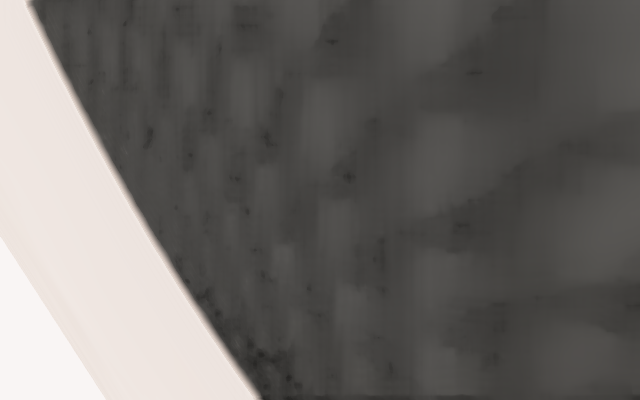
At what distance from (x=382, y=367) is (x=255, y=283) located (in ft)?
0.349

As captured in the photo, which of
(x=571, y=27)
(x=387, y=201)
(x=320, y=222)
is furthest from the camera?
(x=320, y=222)

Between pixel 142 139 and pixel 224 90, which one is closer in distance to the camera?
pixel 224 90

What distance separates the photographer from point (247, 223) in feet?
0.889

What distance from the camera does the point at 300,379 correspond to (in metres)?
0.330

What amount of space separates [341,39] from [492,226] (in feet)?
0.236

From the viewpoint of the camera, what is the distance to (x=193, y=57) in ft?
0.741

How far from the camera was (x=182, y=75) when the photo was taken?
24.3cm

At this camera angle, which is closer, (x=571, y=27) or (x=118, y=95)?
(x=571, y=27)

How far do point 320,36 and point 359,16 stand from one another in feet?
0.064

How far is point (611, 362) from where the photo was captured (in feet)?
0.430

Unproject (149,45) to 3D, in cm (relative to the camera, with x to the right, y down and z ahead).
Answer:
(-9.0, -8.1, 25.6)

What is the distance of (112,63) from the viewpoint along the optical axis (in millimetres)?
311

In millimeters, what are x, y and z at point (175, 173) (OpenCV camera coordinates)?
(-95, -18, 321)

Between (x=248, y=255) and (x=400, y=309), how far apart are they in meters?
0.123

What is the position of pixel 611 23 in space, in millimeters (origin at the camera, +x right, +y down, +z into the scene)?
(56, -34, 93)

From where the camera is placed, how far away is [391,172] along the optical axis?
161 millimetres

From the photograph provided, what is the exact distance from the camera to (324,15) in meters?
0.150

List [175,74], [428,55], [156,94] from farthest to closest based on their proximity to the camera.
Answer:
[156,94] > [175,74] > [428,55]

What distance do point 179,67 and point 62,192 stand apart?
0.746 ft

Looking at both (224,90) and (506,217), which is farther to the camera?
(224,90)

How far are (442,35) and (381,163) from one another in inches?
2.00

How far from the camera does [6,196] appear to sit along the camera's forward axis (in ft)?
0.270
